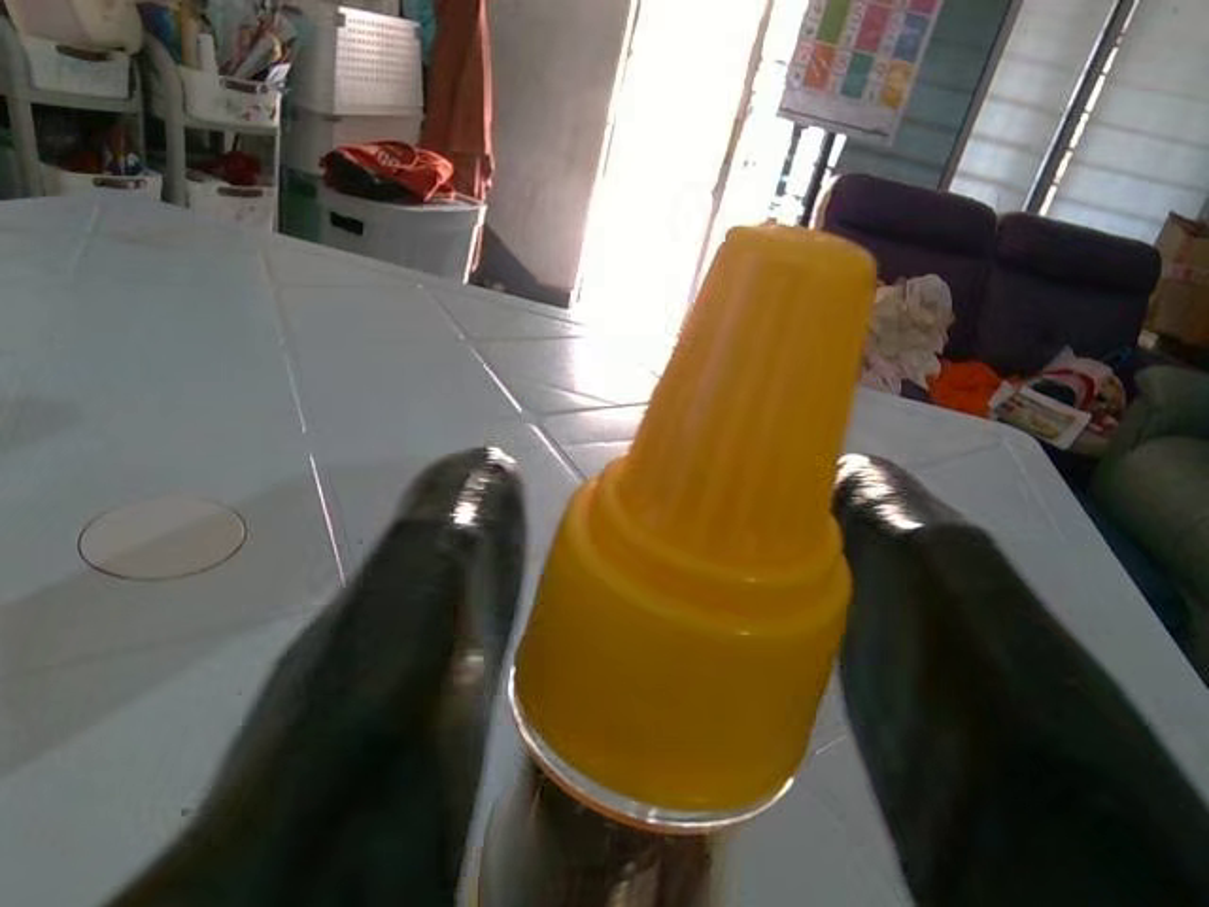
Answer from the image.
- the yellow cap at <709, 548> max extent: 5 centimetres
